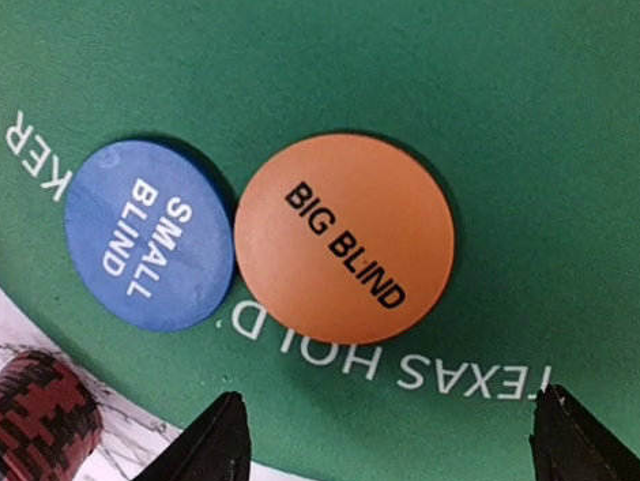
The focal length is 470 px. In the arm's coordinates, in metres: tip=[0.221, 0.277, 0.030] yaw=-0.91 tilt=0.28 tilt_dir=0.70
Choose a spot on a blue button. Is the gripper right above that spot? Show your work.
Blue button: at (149, 235)
Where the gripper would land: (393, 376)
Offset right in the image ≈ -0.058 m
Offset up in the image ≈ 0.038 m
Image right, in the arm's axes = (cos(yaw), sin(yaw)) = (cos(-0.91), sin(-0.91)) = (0.614, -0.790)
Image up, in the arm's axes = (-sin(yaw), cos(yaw)) = (0.790, 0.614)
Move = offset right * image right + offset up * image up = -0.058 * (0.614, -0.790) + 0.038 * (0.790, 0.614) = (-0.006, 0.069) m
Goal = tip + move = (0.221, 0.277) + (-0.006, 0.069) = (0.215, 0.346) m
Distance to move = sqrt((-0.006)^2 + 0.069^2) = 0.069 m
Lined up (within 0.02 m)? 0.069 >= 0.02, so no
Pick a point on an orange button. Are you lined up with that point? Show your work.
Orange button: at (346, 240)
Where the gripper would land: (393, 376)
Offset right in the image ≈ -0.010 m
Offset up in the image ≈ 0.037 m
Image right, in the arm's axes = (cos(yaw), sin(yaw)) = (cos(-0.91), sin(-0.91)) = (0.614, -0.790)
Image up, in the arm's axes = (-sin(yaw), cos(yaw)) = (0.790, 0.614)
Move = offset right * image right + offset up * image up = -0.010 * (0.614, -0.790) + 0.037 * (0.790, 0.614) = (0.023, 0.031) m
Goal = tip + move = (0.221, 0.277) + (0.023, 0.031) = (0.244, 0.308) m
Distance to move = sqrt(0.023^2 + 0.031^2) = 0.039 m
Lined up (within 0.02 m)? 0.039 >= 0.02, so no
